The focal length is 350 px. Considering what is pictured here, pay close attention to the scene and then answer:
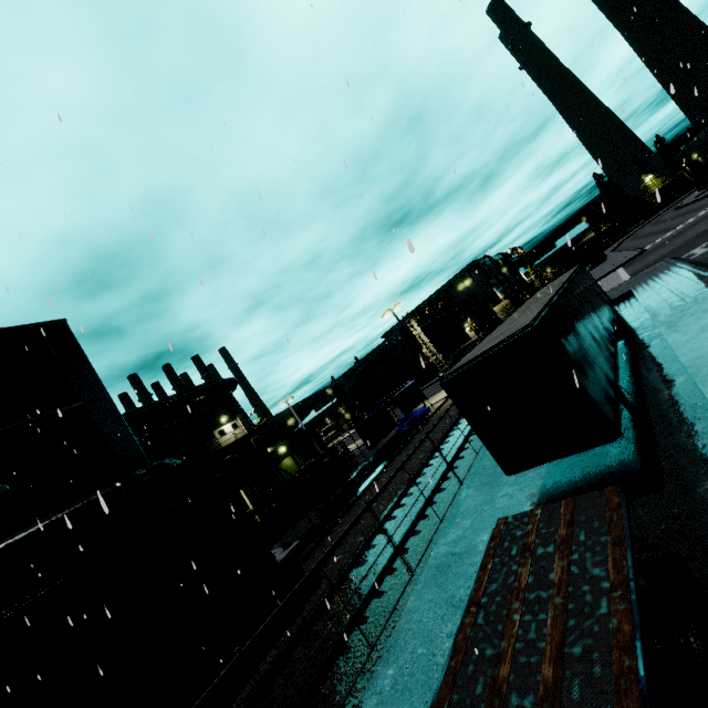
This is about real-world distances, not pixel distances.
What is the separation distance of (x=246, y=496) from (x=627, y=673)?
25456 mm

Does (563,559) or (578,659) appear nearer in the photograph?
(578,659)

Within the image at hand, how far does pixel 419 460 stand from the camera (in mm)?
18609

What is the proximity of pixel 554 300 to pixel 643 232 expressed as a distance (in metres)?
75.3

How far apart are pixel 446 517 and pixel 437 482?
2.23 meters

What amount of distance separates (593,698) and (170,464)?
50.0 feet

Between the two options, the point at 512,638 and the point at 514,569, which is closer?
the point at 512,638

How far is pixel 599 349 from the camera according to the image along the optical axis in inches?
405

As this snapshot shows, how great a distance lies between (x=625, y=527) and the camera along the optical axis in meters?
4.37

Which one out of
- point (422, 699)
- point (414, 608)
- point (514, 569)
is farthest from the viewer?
point (414, 608)

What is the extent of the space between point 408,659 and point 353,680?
1.23m

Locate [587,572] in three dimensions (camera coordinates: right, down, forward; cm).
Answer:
(272, 254, 412)

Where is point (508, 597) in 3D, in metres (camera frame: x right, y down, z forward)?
(1.98, 3.12, 4.53)

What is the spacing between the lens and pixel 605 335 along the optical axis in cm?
1212

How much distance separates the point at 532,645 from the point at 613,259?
61936 millimetres

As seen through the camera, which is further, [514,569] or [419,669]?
[419,669]

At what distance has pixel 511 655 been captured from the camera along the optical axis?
12.3ft

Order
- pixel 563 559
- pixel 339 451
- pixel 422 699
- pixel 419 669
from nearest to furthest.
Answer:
pixel 563 559 → pixel 422 699 → pixel 419 669 → pixel 339 451

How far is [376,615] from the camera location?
326 inches

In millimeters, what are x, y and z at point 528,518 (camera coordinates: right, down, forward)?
(2853, 2690, 5797)

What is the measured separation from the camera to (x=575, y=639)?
350 centimetres

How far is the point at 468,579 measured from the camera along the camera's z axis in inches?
313

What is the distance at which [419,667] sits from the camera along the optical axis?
644cm
